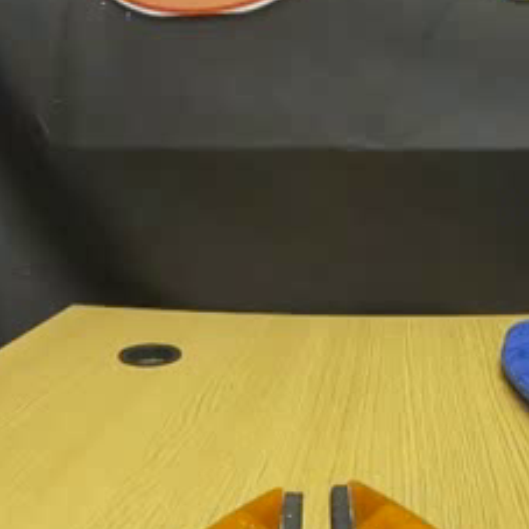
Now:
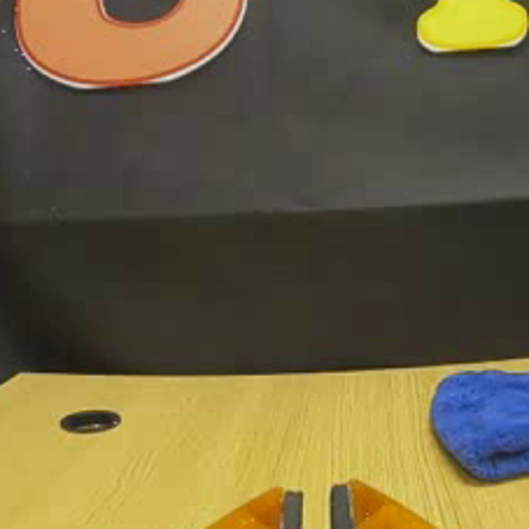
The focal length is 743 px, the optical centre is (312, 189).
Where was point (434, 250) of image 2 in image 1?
[507, 197]
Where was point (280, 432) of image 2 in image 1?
[348, 372]
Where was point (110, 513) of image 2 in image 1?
[175, 453]
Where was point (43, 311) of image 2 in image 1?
[102, 239]
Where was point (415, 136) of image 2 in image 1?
[495, 81]
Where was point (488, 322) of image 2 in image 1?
out of view
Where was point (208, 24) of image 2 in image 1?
out of view
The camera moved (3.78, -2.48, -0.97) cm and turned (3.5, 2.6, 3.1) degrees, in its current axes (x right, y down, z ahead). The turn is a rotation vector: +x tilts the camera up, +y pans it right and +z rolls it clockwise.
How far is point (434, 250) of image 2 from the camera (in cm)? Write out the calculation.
In image 1: (507, 197)
Lens distortion: too large to triangulate
Estimated depth ≈ 70.8 cm
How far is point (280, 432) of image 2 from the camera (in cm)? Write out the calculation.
In image 1: (348, 372)
Lens distortion: too large to triangulate
Estimated depth ≈ 57.1 cm
